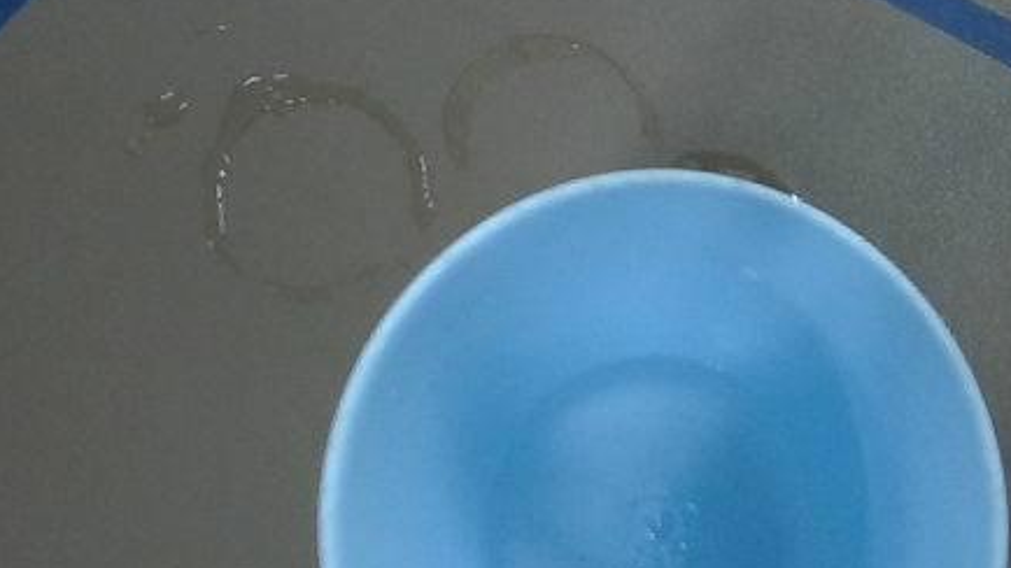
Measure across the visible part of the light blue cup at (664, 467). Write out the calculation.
Real span ~ 7.7 cm
Edge pixels: (324, 467), (1000, 467)
Span in the image = 1000 - 324 = 676 px
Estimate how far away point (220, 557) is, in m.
0.202
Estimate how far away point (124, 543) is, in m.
0.203
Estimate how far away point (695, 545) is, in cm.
19.1
